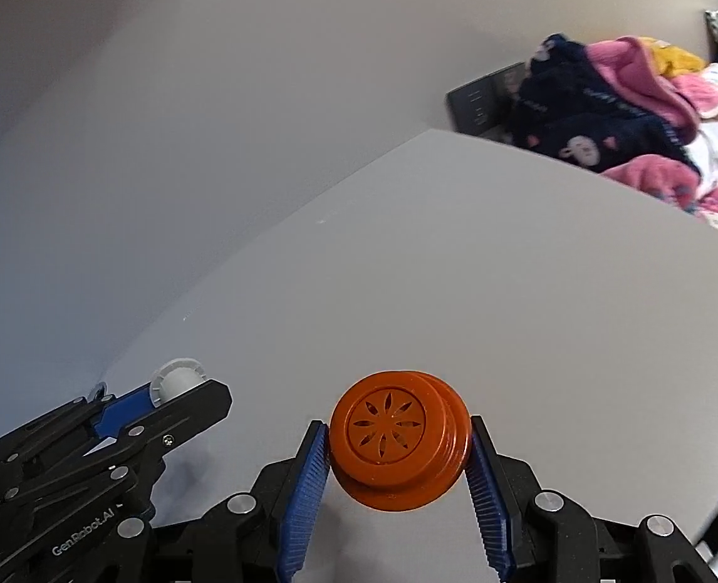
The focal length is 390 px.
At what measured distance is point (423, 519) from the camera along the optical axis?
0.17 m

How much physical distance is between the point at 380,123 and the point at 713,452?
1.599ft

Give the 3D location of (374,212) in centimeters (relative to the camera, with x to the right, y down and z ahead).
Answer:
(1.5, -8.3, 39.8)

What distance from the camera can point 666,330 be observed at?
0.18 metres

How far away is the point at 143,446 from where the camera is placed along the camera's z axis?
0.11 metres

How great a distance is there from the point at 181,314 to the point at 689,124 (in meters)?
0.67

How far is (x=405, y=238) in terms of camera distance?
0.35 meters

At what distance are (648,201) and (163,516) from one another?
0.48 metres

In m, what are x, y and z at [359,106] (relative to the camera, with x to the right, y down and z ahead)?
(-0.004, -0.235, 0.446)

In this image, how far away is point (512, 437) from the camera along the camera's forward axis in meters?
0.19

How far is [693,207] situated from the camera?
316 millimetres

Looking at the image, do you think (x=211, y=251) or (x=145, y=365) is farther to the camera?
(x=211, y=251)

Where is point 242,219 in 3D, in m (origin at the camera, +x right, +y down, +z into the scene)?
(-0.142, -0.089, 0.449)

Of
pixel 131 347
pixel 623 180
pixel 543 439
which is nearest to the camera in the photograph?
pixel 543 439

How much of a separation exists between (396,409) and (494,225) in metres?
0.25

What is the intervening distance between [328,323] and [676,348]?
0.26 m

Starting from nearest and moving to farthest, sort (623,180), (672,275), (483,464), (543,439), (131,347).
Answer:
1. (483,464)
2. (543,439)
3. (672,275)
4. (623,180)
5. (131,347)

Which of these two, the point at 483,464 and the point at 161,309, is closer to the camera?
the point at 483,464

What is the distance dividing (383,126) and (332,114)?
0.242ft

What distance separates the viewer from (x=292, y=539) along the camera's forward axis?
7.0 centimetres

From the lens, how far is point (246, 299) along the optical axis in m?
0.39

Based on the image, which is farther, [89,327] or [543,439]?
[89,327]

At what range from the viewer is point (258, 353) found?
32.2cm
